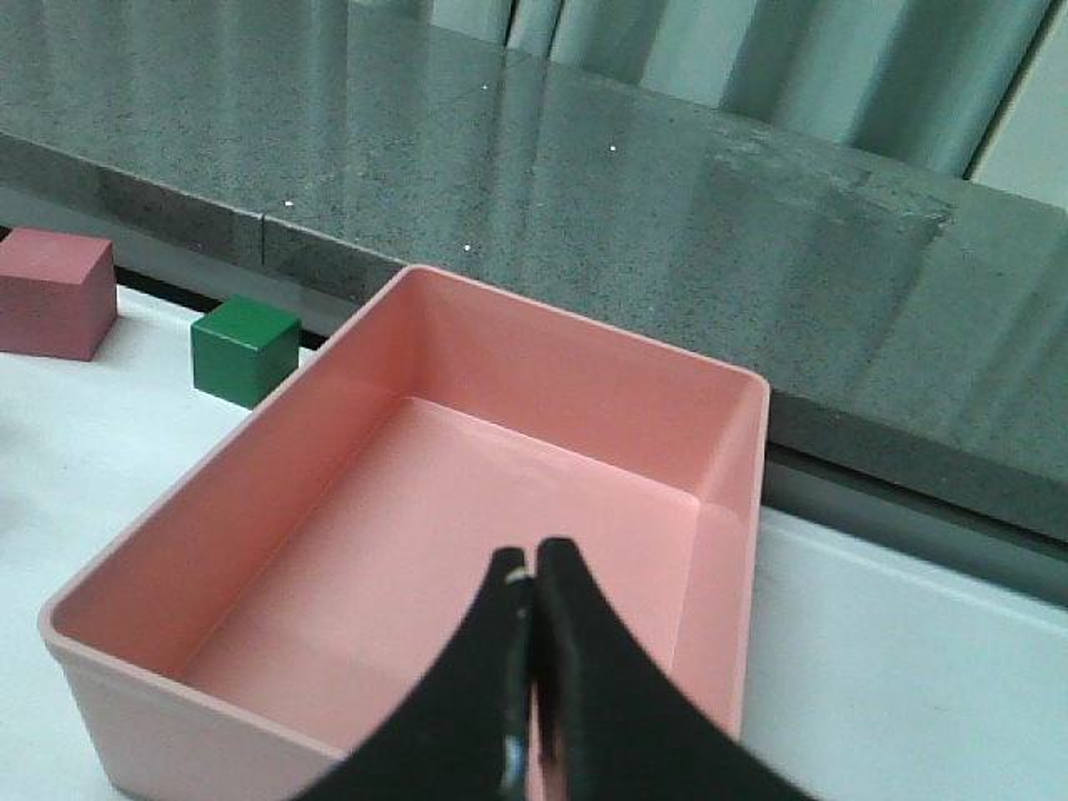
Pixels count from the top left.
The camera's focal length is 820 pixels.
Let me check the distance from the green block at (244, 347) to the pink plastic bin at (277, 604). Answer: 174mm
